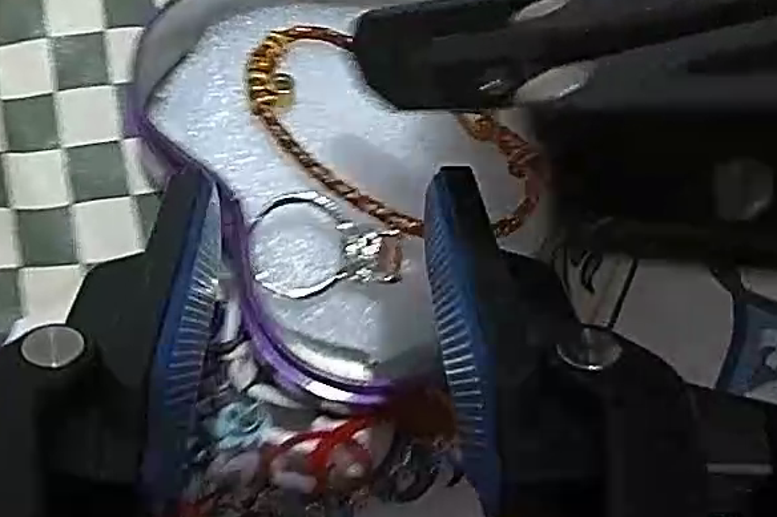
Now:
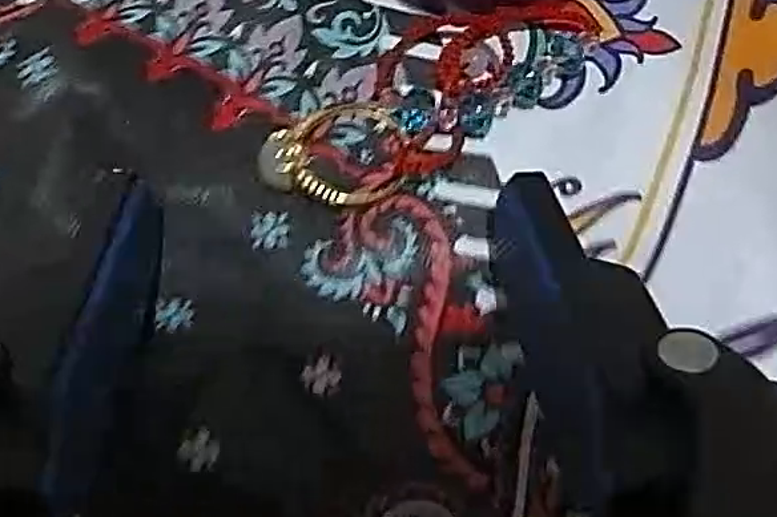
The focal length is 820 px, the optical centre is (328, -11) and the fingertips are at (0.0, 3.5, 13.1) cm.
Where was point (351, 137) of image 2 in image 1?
[231, 515]
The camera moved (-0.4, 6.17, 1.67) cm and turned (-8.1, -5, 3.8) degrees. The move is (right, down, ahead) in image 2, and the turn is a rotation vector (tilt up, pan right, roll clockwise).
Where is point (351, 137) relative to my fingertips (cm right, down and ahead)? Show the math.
Same point in image 1: (231, 515)
Lens distortion: too large to triangulate
Depth by eye ≈ 14.0 cm
Right of the camera = (x - centre x) × depth / focal length = (351 - 328) × 14.0 / 820 = 0.4 cm
Down from the camera = (y - centre y) × depth / focal length = (137 - (-11)) × 14.0 / 820 = 2.5 cm
From the fingertips = (right, down, depth) - fingertips = (0.4, 2.5, 14.0) - (0.0, 3.5, 13.1) = (0.4, -1.0, 0.9) cm
Between the fingers? maybe
